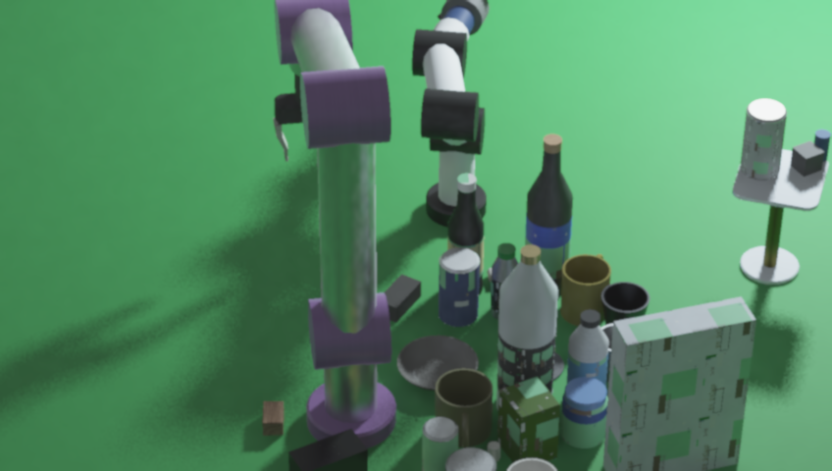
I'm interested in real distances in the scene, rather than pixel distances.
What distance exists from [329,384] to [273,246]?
0.488 m

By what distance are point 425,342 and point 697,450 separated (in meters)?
0.497

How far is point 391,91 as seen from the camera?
13.981 feet

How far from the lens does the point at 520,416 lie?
339.4 cm

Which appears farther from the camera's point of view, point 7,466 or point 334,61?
point 7,466

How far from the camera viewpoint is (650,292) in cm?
379.8

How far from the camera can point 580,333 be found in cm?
349.4

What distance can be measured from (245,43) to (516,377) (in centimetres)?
118.1

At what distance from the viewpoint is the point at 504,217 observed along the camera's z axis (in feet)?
12.990

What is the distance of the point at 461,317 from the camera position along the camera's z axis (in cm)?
370.8

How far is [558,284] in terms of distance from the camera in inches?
148.51

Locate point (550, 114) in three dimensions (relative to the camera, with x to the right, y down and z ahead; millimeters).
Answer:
(251, -225, 4205)

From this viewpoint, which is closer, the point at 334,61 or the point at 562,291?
the point at 334,61

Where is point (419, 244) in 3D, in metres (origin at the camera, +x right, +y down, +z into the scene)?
(0.006, 0.016, 3.898)

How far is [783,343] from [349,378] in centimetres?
74.8

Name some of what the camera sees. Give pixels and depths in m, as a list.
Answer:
- mug [584,287]: 3.676 m

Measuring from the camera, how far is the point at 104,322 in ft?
12.256
